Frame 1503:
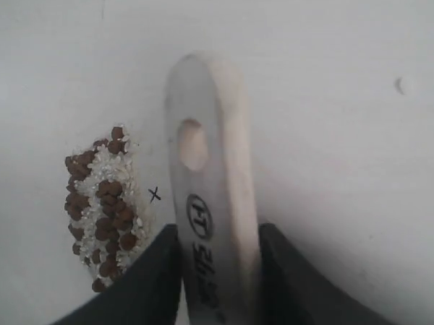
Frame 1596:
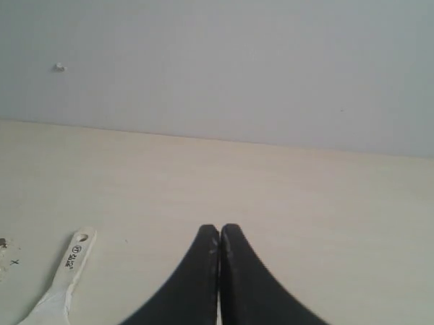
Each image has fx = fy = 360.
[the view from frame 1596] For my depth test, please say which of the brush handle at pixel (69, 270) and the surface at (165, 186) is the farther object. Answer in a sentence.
When the brush handle at pixel (69, 270) and the surface at (165, 186) are compared by camera distance, the farther is the surface at (165, 186).
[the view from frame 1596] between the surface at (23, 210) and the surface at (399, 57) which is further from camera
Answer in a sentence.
Out of the surface at (23, 210) and the surface at (399, 57), the one further from the camera is the surface at (399, 57).
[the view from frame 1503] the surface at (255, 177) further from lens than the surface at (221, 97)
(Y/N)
Y
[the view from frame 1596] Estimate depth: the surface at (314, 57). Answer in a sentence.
From the lens, the surface at (314, 57) is about 588 mm away.
